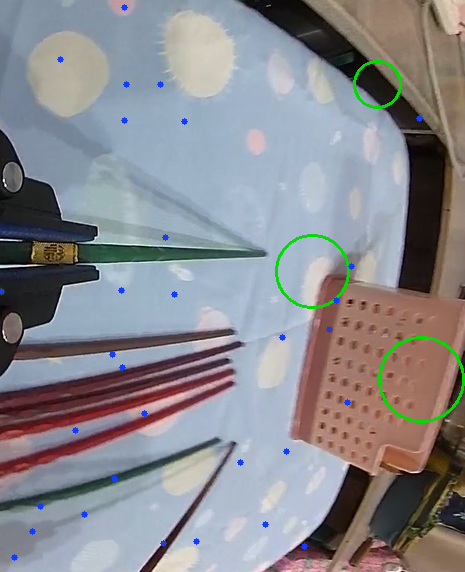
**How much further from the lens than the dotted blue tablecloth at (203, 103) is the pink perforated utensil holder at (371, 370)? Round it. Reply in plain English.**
That's about 11 cm.

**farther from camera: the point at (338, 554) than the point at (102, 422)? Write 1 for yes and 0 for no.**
1

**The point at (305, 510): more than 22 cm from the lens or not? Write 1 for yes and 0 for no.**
1

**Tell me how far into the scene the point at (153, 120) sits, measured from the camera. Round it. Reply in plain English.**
I'd estimate 21 cm.

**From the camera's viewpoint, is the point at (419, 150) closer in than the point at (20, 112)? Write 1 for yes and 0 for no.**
0

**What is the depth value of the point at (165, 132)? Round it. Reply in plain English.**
21 cm.

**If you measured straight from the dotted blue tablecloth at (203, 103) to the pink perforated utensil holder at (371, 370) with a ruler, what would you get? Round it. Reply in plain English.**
Estimated: 27 cm.

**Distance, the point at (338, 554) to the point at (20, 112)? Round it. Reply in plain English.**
105 cm or so.

